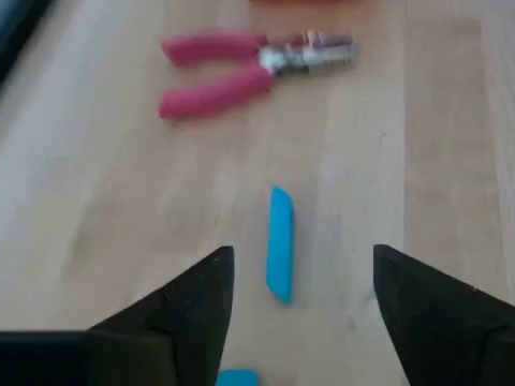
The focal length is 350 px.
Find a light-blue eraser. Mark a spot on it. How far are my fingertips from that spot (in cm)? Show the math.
Where the fingertips would meet: at (301, 258), depth ≈ 11.0 cm
Light-blue eraser: at (280, 246), depth ≈ 17.6 cm
Ahead = object depth − fingertip depth = 17.6 − 11.0 = 6.6 cm
Right of the fingertips ≈ -0.4 cm
Down from the fingertips ≈ 0.5 cm
Straight-line distance = √(ahead² + right² + down²) = √(6.6² + (-0.4)² + 0.5²) = 6.6 cm
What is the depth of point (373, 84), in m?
0.219
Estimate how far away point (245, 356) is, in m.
0.164
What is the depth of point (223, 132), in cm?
22.0
